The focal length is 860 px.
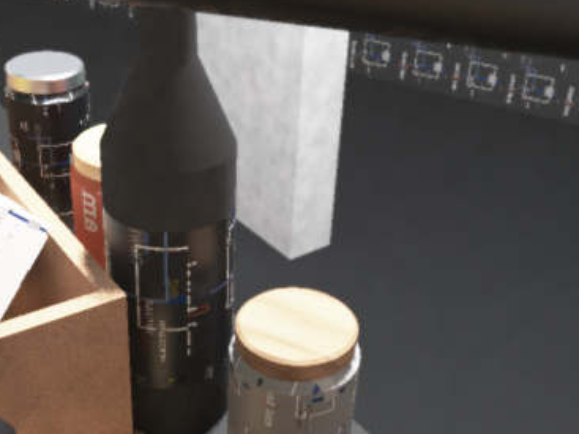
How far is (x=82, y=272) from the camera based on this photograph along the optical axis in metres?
0.482

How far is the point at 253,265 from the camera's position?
2.398 meters

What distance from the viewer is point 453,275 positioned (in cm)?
241.0

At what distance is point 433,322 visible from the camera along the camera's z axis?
87.33 inches

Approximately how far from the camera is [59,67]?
0.666 metres

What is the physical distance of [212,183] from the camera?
462mm

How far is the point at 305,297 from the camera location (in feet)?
1.614
